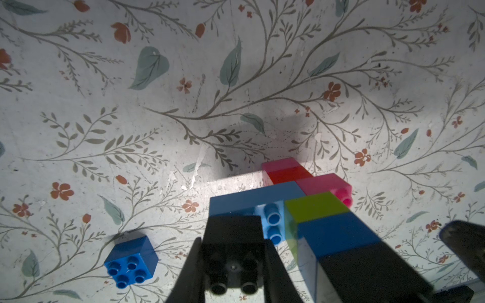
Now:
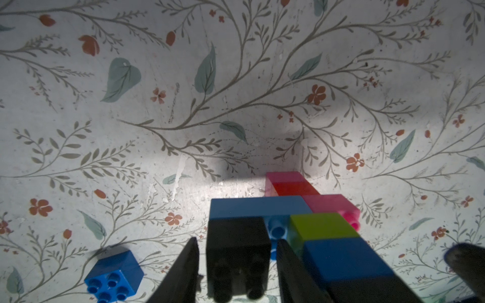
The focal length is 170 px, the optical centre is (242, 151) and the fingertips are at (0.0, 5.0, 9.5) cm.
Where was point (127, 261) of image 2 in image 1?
[144, 246]
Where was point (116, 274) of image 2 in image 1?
[135, 258]
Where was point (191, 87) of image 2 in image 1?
[216, 79]
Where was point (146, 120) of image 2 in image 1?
[171, 108]
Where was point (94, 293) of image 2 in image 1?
[113, 275]
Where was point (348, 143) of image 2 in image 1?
[358, 138]
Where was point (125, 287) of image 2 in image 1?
[143, 271]
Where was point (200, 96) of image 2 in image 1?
[224, 87]
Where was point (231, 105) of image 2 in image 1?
[252, 98]
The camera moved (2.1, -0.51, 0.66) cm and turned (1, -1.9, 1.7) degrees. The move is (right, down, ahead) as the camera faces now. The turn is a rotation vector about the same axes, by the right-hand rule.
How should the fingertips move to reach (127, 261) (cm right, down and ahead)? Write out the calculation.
In image 1: (144, 246)
Lens distortion: small
With the camera's turn undone = (144, 246) rotated by (-1, 1.9, -1.7) degrees = (153, 251)
Shift in x = 153 - 127 = 26 px
Pixels from centre = 153 - 242 = -89 px
Depth = (focal length * move right - pixels from centre * move ahead) / shift = (170 * 2.1 - (-89) * 0.66) / 26 = (357 - (-58.74)) / 26 = 415.74 / 26 = 16.0 cm
Right of the camera: about -10.8 cm
Down from the camera: about 9.7 cm
From the fingertips = (right, down, depth) - fingertips = (-10.8, 9.7, 16.0) - (0.0, 5.0, 9.5) = (-10.8, 4.7, 6.5) cm
Between the fingers? no
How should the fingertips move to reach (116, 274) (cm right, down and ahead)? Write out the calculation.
In image 1: (135, 258)
Lens distortion: small
With the camera's turn undone = (135, 258) rotated by (-1, 1.9, -1.7) degrees = (145, 263)
Shift in x = 145 - 116 = 29 px
Pixels from centre = 145 - 242 = -97 px
Depth = (focal length * move right - pixels from centre * move ahead) / shift = (170 * 2.1 - (-97) * 0.66) / 29 = (357 - (-64.02)) / 29 = 421.02 / 29 = 14.5 cm
Right of the camera: about -10.8 cm
Down from the camera: about 9.9 cm
From the fingertips = (right, down, depth) - fingertips = (-10.8, 9.9, 14.5) - (0.0, 5.0, 9.5) = (-10.8, 4.9, 5.0) cm
Between the fingers? no
